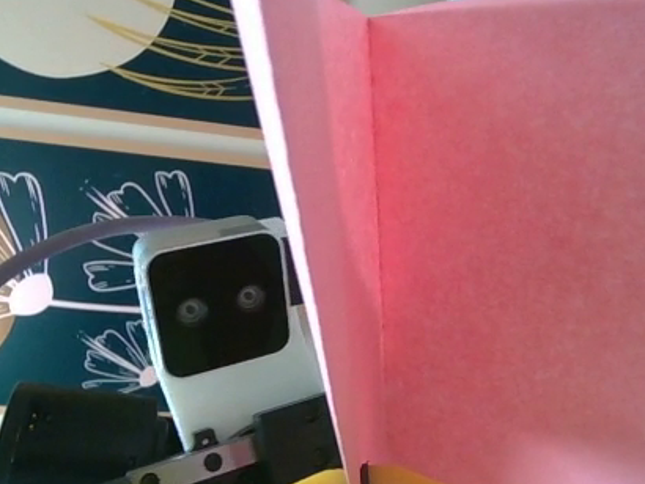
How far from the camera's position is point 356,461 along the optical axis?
86 mm

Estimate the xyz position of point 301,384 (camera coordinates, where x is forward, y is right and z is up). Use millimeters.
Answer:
(206, -7, -48)

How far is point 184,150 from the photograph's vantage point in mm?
685

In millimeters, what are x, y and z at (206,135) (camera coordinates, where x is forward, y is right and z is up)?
(685, -124, 114)

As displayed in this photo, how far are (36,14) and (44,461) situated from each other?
54.1 cm

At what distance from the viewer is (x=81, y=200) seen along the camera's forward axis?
682mm

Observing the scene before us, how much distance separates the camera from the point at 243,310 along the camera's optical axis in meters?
0.19

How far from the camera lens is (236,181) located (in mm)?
698

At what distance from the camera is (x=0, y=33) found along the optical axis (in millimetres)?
641

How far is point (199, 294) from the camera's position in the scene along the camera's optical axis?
7.43 inches

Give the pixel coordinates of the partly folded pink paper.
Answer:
(601, 282)

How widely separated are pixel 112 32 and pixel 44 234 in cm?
22.6

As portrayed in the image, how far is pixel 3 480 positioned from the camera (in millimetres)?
229

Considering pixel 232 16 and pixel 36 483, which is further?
pixel 232 16

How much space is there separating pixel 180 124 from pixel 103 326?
0.796 ft

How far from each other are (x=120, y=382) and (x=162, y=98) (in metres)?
0.33

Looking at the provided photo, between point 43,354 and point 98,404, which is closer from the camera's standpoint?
point 98,404

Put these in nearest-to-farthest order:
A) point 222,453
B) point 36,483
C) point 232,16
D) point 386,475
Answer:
point 386,475
point 222,453
point 36,483
point 232,16
